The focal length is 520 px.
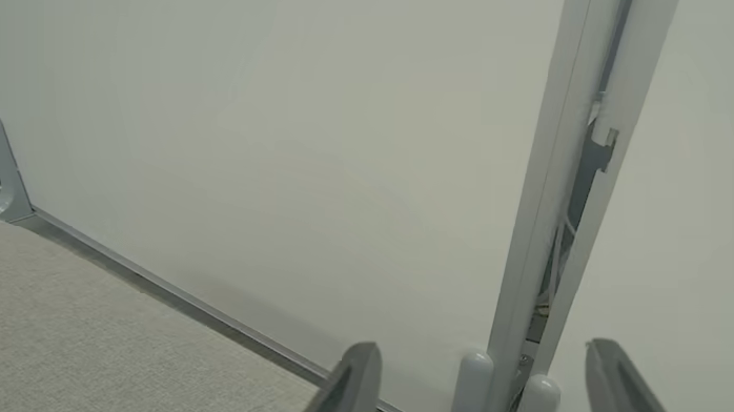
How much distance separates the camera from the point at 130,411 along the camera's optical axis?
28.0 cm

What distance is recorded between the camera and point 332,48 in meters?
0.446

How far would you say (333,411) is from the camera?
0.083 m

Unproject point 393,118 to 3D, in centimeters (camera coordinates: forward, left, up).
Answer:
(43.0, -2.2, 6.7)

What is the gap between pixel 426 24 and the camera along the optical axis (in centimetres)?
38.4

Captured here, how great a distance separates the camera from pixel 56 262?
1.349 ft

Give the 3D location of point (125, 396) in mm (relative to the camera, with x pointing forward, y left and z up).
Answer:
(289, 126, -101)

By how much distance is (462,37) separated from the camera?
1.214 feet

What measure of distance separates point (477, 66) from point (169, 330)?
0.264m

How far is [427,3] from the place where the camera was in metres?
0.380

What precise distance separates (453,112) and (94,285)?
10.80 inches

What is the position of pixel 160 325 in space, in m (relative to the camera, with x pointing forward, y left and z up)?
(0.350, 0.128, -0.076)

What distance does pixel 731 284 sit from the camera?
306 millimetres

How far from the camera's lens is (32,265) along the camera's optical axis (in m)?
0.405

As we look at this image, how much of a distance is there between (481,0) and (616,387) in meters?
0.321
